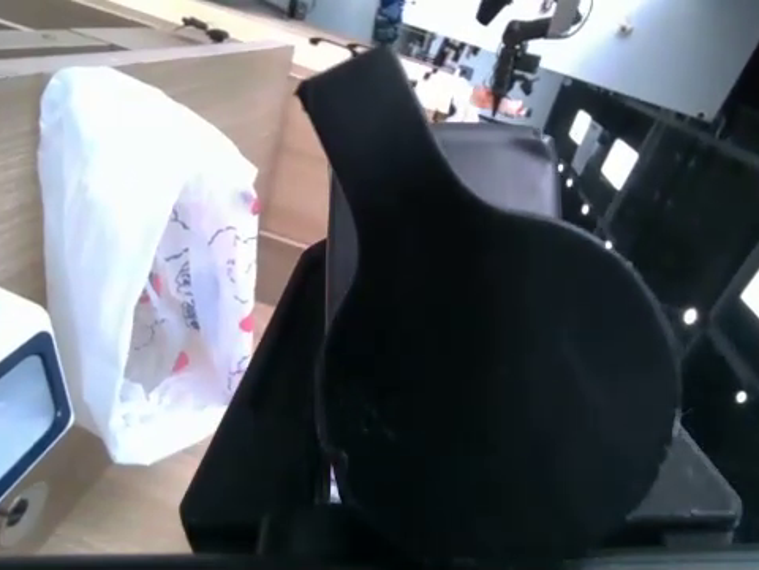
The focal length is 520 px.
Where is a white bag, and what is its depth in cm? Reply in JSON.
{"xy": [147, 176], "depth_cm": 34.5}
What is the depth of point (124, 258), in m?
0.350
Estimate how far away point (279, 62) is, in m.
0.743
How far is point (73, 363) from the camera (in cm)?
38.4
